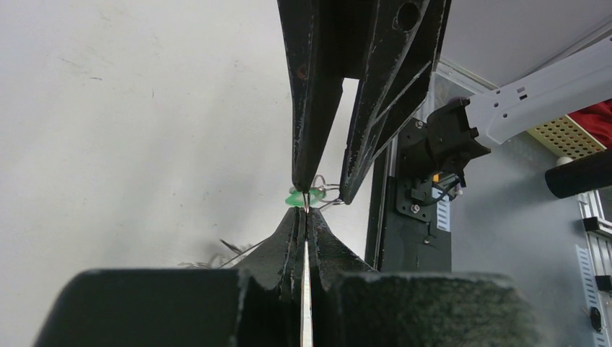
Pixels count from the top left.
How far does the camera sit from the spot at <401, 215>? approximately 0.500 metres
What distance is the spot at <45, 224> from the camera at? approximately 0.326 metres
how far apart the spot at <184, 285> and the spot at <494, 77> approximately 0.836 metres
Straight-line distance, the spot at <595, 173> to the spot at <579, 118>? approximately 0.151 metres
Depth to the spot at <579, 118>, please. approximately 0.703 metres
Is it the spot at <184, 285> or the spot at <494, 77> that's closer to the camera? the spot at <184, 285>
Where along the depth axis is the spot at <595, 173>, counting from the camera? approximately 0.626 metres
